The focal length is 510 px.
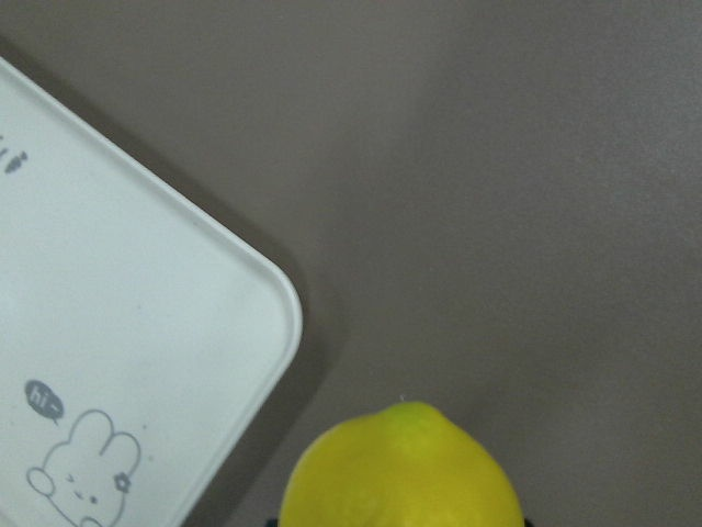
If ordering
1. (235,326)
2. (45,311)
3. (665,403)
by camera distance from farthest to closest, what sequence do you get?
1. (45,311)
2. (235,326)
3. (665,403)

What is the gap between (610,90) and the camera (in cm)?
22.5

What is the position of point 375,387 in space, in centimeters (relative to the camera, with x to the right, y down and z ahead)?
(1.1, 6.0, 24.4)

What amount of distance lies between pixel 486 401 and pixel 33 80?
0.984 ft

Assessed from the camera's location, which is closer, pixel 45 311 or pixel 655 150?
pixel 655 150

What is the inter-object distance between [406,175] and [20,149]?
8.62 inches

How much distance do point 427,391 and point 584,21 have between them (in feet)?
0.601

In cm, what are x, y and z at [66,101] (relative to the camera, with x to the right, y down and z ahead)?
(-16.0, -8.9, 28.2)

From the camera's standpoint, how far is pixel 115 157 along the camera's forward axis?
266 mm

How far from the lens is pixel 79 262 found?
27.6 centimetres

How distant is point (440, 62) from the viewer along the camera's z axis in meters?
0.240

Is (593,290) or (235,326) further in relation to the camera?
(235,326)

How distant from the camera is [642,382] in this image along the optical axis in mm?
220

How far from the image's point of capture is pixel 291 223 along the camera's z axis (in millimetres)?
254

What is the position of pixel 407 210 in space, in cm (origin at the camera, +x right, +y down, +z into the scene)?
(2.6, -2.5, 24.2)

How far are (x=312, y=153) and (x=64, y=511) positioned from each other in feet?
0.771

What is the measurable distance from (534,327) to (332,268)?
0.098m

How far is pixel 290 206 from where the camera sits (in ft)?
0.834

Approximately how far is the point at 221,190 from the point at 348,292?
8.5cm

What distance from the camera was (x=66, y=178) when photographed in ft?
0.915

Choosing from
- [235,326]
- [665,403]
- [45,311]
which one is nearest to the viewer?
[665,403]

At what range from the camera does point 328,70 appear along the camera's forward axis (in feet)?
0.825
